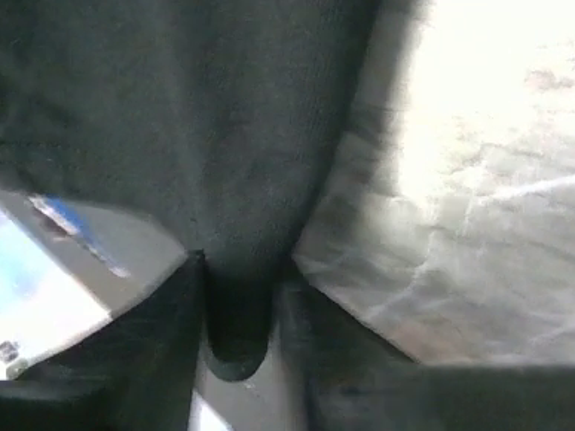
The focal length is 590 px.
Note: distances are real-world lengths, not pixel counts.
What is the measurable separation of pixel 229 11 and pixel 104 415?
0.245ft

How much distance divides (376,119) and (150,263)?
0.13 metres

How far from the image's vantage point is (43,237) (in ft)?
0.95

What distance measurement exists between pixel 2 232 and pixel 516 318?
33.2 cm

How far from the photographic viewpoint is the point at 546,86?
0.08 m

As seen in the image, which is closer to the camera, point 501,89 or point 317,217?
point 501,89

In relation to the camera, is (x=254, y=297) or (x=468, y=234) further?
(x=254, y=297)

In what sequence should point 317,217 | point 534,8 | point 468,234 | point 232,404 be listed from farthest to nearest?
point 232,404, point 317,217, point 468,234, point 534,8

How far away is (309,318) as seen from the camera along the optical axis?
0.10 metres

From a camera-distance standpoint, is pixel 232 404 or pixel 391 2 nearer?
pixel 391 2

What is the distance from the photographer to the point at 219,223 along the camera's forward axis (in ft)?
0.45

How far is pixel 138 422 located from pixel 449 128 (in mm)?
64

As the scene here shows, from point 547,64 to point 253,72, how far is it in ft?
0.18

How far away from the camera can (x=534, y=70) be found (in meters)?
0.08

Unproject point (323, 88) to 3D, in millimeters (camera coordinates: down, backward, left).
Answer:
(-22, -103, -6)

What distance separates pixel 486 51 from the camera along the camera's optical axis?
3.21 inches

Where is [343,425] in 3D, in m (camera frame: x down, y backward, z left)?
(0.016, -0.046, -0.004)

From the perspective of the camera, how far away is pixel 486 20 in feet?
0.26

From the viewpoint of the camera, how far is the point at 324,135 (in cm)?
11.0

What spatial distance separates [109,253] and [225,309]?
102 millimetres

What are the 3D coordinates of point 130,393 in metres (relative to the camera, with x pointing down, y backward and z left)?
(0.022, -0.074, 0.020)

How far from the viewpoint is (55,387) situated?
6.5 centimetres

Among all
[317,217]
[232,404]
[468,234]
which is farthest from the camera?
[232,404]
